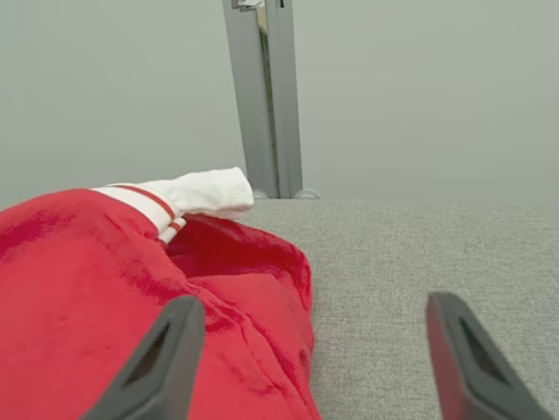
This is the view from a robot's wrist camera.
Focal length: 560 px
> which one is more distant the surface at <192, 47> or the surface at <346, 367>
[A] the surface at <192, 47>
[B] the surface at <346, 367>
A
> distance camera the surface at <350, 290>
[A] 68.8 cm
[B] 102.9 cm
[C] 46.0 cm
[D] 30.8 cm
D
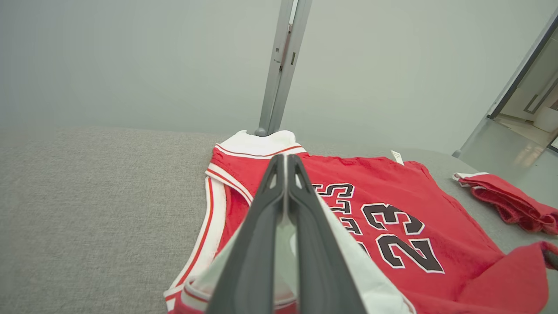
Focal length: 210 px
> which one is more distant the garment at <392, 192> or the surface at <101, 274>
[A] the surface at <101, 274>
[B] the garment at <392, 192>
B
> distance camera the surface at <159, 253>
[A] 19.0 cm
[B] 36.8 cm
A
